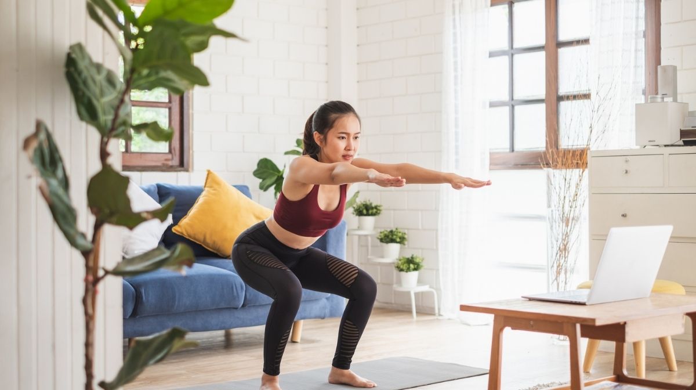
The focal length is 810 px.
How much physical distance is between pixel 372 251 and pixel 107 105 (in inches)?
188

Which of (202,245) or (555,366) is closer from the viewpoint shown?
(555,366)

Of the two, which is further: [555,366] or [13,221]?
[555,366]

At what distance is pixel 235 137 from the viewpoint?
19.1ft

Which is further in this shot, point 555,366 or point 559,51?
point 559,51

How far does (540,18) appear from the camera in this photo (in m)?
5.36

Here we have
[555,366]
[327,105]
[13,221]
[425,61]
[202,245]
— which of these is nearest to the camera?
[13,221]

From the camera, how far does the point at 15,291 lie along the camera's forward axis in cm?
177

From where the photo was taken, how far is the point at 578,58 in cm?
506

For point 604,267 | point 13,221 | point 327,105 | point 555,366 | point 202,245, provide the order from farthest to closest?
point 202,245 > point 555,366 > point 327,105 > point 604,267 > point 13,221

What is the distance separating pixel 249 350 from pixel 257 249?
1.32 m

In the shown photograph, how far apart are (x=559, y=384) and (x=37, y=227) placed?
2410 millimetres

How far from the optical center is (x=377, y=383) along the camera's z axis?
3547mm

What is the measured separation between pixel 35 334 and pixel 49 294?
92 millimetres

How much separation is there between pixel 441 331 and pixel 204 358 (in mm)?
1610

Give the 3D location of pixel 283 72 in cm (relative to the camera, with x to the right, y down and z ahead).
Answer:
(-49, -93, 612)

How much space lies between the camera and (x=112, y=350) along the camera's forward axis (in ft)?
6.31

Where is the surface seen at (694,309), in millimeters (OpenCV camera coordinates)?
(1228, 406, 2857)

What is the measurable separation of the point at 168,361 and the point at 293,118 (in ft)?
8.19

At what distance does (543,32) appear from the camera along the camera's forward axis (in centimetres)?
534

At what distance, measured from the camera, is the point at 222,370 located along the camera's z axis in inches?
155

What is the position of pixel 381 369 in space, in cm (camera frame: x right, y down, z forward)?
(16, 84, 389)

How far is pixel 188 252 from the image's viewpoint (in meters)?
1.49
